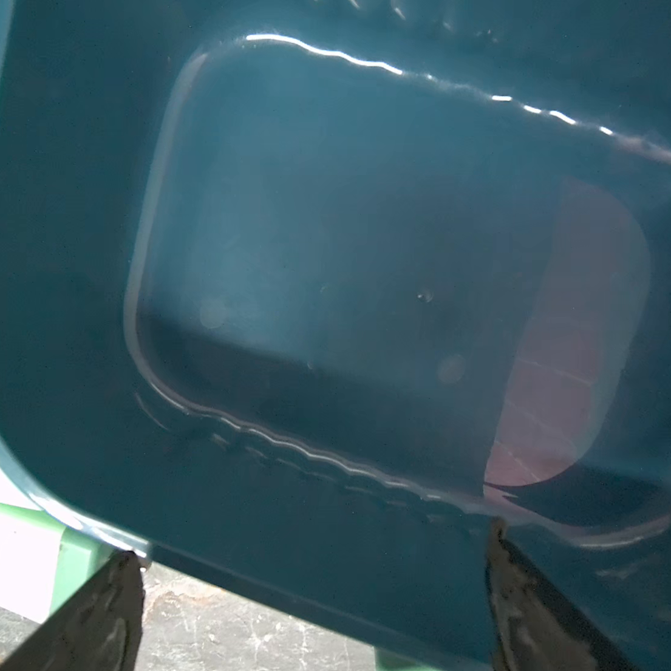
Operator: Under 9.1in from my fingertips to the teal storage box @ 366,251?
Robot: Yep.
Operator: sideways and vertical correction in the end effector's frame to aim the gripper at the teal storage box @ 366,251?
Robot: Right: 0.8in, up: 2.1in.
